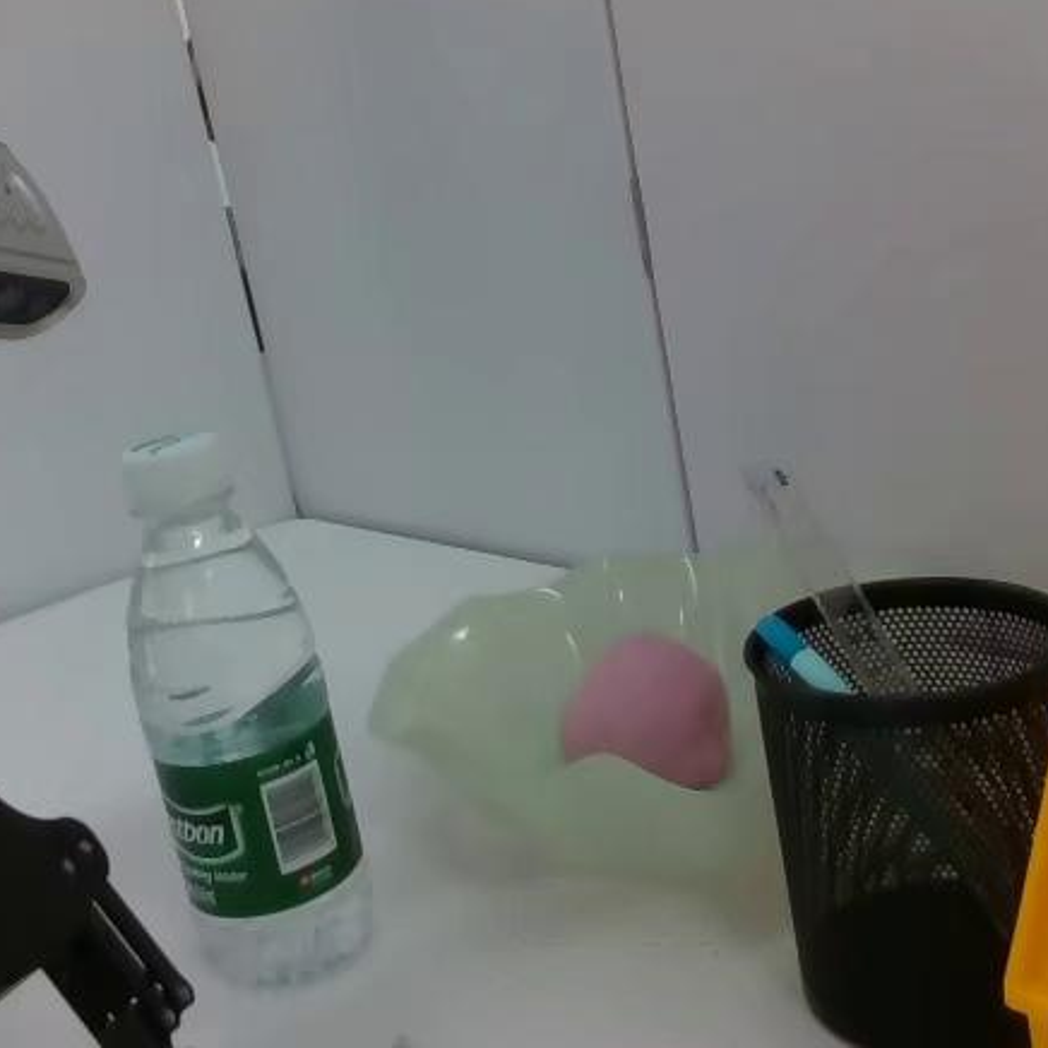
[INFO] the bottle near (236, 736) width, estimated: 0.057 metres
[INFO] farther from viewpoint the bottle near (236, 736) vs the fruit plate near (472, 700): The fruit plate
[INFO] length of the bottle near (236, 736): 0.179 metres
[INFO] the peach near (652, 700) observed depth: 0.527 metres
